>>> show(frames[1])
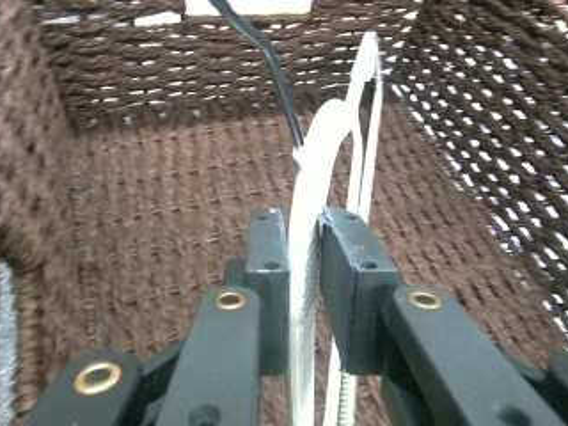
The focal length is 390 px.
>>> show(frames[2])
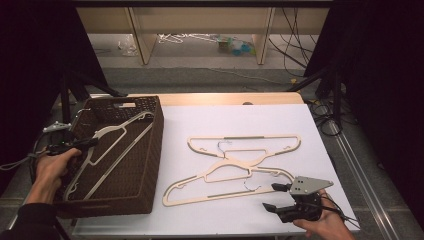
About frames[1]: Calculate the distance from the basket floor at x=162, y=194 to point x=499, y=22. As the crow flies, the basket floor at x=162, y=194 to point x=499, y=22 is 22.1 centimetres.
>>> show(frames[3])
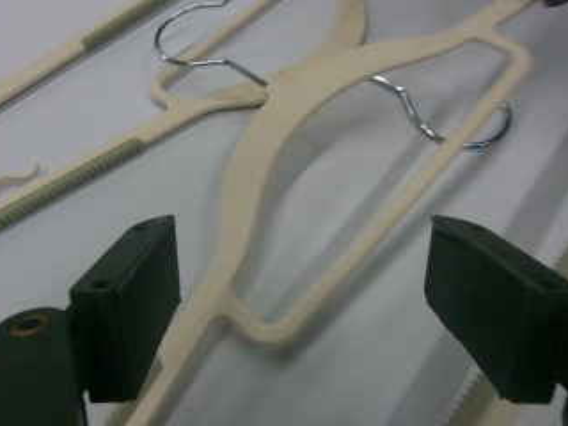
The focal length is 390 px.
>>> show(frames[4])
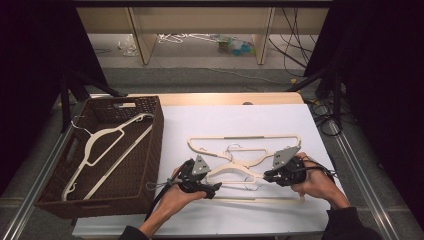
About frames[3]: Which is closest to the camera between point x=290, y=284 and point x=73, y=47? Comparing point x=290, y=284 and point x=73, y=47, the smaller distance from the camera belongs to point x=290, y=284.
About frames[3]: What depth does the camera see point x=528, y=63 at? The distance between the lens and point x=528, y=63 is 19.6 centimetres.
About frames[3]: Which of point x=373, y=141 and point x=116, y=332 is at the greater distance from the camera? When point x=373, y=141 and point x=116, y=332 are compared by camera distance, the farther is point x=373, y=141.
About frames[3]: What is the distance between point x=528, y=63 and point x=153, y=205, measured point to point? Between point x=528, y=63 and point x=153, y=205, the distance is 19.5 centimetres.
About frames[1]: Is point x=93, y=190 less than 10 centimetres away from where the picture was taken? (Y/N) N
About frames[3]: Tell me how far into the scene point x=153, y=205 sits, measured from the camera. Relative to the camera, point x=153, y=205 sits at a depth of 15.5 centimetres.
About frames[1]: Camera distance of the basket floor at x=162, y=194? In camera coordinates, the basket floor at x=162, y=194 has a depth of 22.6 centimetres.
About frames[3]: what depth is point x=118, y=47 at The estimated depth of point x=118, y=47 from the camera is 20.6 centimetres.
